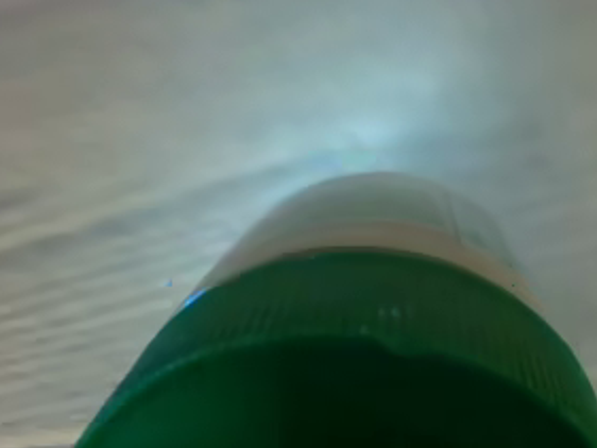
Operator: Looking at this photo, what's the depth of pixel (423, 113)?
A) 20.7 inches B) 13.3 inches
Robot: B
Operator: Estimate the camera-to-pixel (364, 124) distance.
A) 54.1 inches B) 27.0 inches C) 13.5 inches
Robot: C
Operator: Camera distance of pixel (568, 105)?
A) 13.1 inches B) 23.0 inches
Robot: A
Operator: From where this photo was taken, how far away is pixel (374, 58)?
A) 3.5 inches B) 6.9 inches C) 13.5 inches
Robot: C
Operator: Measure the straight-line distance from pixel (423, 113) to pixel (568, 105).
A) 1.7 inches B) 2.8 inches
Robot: B
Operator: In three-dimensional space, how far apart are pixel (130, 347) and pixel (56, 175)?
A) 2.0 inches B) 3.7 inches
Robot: B
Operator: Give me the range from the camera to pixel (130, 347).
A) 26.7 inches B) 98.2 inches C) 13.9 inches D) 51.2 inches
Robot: C
